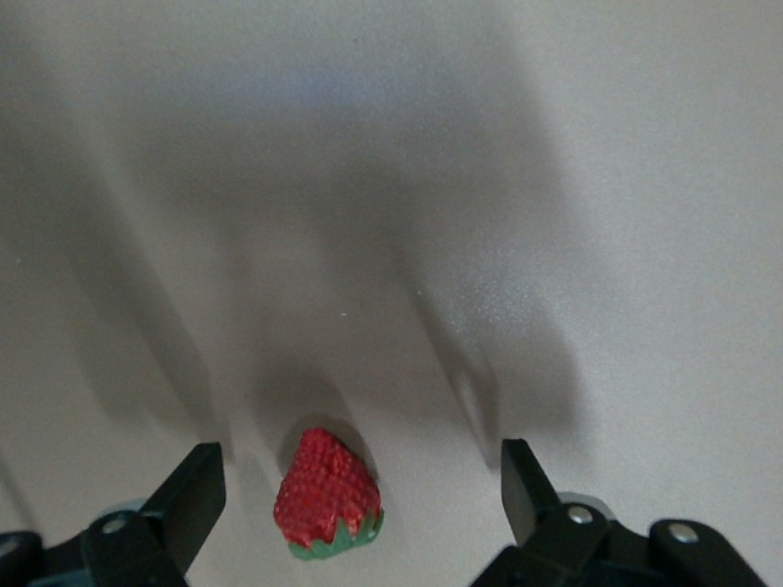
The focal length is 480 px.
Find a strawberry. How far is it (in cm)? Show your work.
Position in the image: (327, 506)
Edge pixels: (297, 448), (349, 547)
Apparent size = √((349 - 297)² + (547 - 448)²) = 112 px
Physical size ≈ 3.3 cm
Distance from the camera = focal length × physical size / apparent size = 480 × 3.3 / 112 = 14.1 cm
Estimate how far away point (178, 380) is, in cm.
15.9
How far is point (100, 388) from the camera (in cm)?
16.1
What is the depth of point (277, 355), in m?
0.15
